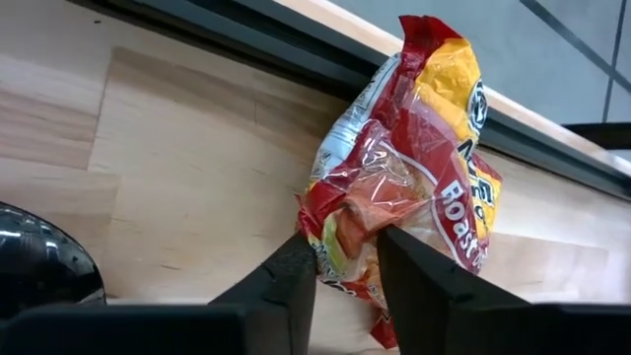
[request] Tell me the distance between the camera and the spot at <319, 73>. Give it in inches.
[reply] 5 inches
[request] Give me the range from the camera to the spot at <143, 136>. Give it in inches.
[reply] 5 inches
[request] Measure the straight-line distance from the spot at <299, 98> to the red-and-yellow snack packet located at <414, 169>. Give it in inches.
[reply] 3 inches
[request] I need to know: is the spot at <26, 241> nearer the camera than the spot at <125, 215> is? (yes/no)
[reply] Yes
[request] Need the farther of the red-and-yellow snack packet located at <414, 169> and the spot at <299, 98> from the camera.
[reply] The spot at <299, 98>
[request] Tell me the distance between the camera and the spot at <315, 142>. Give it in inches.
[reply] 6 inches
